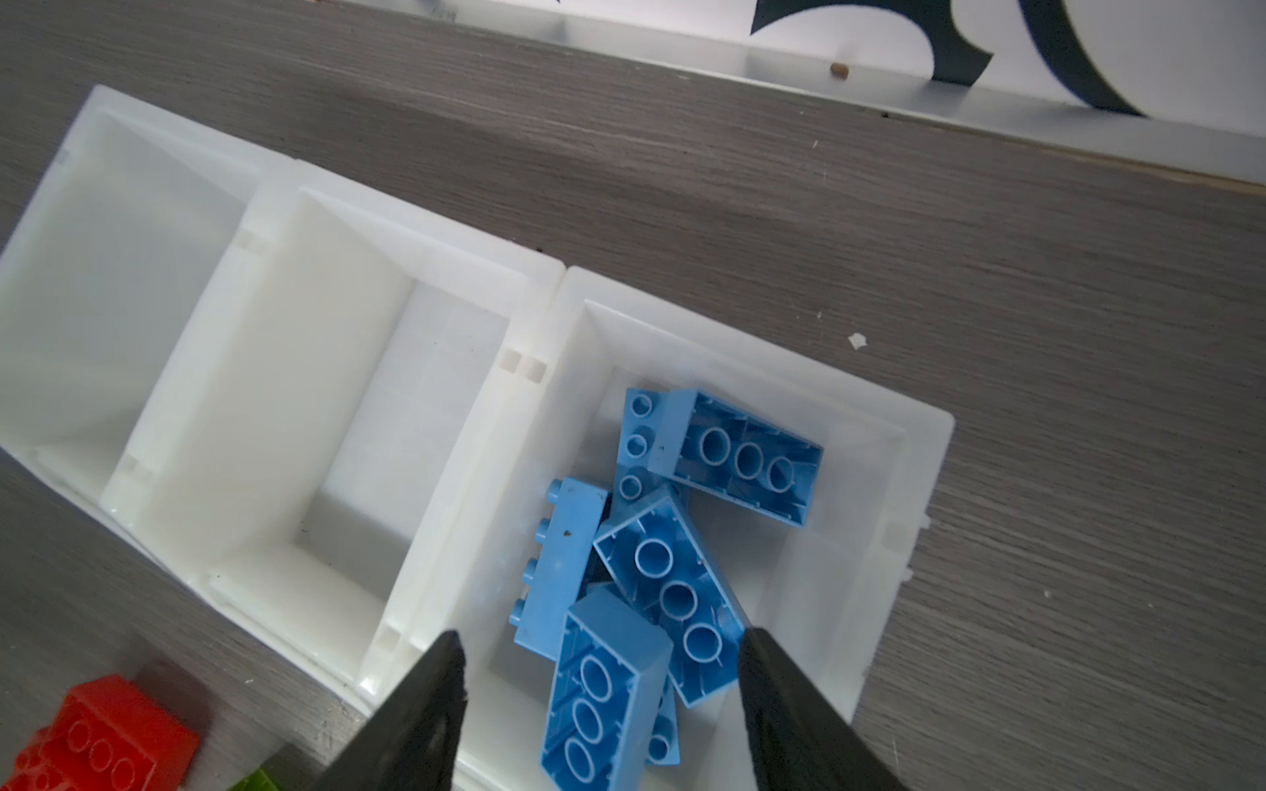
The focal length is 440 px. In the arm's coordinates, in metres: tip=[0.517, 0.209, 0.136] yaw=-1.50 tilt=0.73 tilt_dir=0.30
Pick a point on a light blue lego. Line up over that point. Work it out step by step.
Light blue lego: pixel (613, 657)
Going straight down, the gripper lands at: (637, 596)
Gap right in the image ≈ -0.006 m
Gap up in the image ≈ -0.016 m
Image right, in the arm's axes = (cos(yaw), sin(yaw)) = (cos(-1.50), sin(-1.50)) = (0.071, -0.997)
Image up, in the arm's axes = (-sin(yaw), cos(yaw)) = (0.997, 0.071)
Move = gap right × image right + gap up × image up = -0.006 × (0.071, -0.997) + (-0.016) × (0.997, 0.071) = (-0.016, 0.005) m
Target = tip + move = (0.517, 0.209) + (-0.016, 0.005) = (0.501, 0.214) m
Distance to move = √((-0.016)² + 0.005²) = 0.017 m
Already lined up (within 0.02 m)? 0.017 < 0.02, so yes
